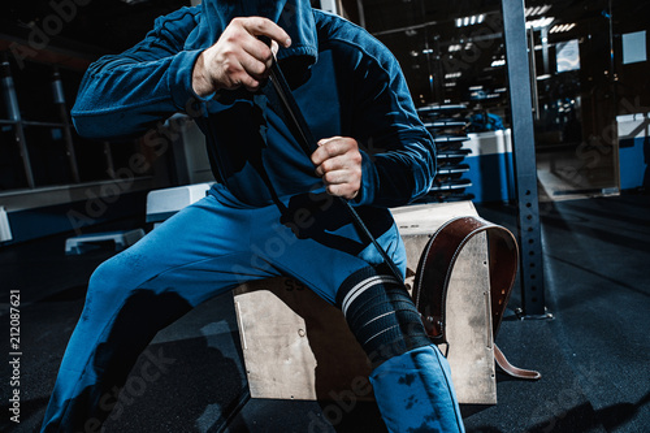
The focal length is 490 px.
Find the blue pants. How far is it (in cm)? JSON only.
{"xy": [215, 271], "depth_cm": 104.1}
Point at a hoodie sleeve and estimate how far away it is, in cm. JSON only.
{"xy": [389, 131], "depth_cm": 103.7}
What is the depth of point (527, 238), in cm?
178.2
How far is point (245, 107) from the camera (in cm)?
101.1
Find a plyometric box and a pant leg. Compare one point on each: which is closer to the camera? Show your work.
Plyometric box: pixel (328, 345), depth ≈ 135.0 cm
Pant leg: pixel (147, 303), depth ≈ 99.2 cm
Compare the depths: 99.2 < 135.0
Answer: pant leg
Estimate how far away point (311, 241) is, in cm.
96.5
